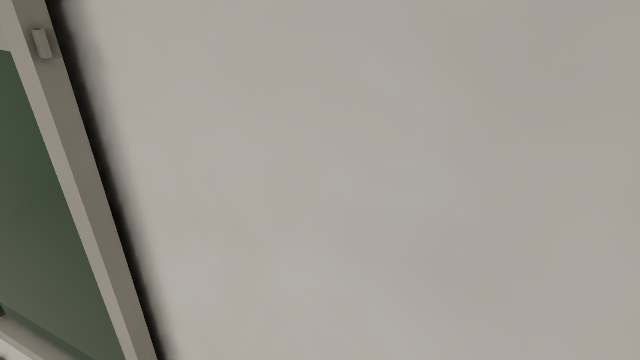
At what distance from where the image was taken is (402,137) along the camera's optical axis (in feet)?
1.571

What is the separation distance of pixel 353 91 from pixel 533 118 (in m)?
0.189

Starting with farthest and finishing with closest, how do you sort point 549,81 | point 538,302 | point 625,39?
point 538,302, point 549,81, point 625,39

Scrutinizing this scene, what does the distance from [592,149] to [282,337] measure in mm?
605

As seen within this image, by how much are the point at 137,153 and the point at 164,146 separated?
7.8 cm

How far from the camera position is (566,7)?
13.87 inches

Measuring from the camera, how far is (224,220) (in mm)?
704

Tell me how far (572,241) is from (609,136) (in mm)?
121

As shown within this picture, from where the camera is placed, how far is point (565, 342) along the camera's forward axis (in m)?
0.503

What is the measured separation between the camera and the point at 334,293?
659 millimetres

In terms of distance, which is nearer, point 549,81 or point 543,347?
point 549,81

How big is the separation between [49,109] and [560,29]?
69.3 cm

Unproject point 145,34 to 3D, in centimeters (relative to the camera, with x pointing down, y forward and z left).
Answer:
(-20.6, 59.3, 24.7)

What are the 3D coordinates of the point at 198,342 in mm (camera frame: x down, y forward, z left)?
(372, 957, 278)

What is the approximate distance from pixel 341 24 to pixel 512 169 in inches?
9.35

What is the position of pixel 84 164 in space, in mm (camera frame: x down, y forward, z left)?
(-27, 726, 409)

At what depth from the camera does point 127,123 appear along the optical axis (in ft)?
2.317

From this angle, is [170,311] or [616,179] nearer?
[616,179]

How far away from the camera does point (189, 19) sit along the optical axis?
1.785ft

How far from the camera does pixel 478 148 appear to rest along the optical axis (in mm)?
443

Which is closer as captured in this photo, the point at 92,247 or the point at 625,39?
the point at 625,39

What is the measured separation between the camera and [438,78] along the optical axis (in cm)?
42.9

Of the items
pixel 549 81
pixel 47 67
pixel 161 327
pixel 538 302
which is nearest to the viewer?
pixel 549 81
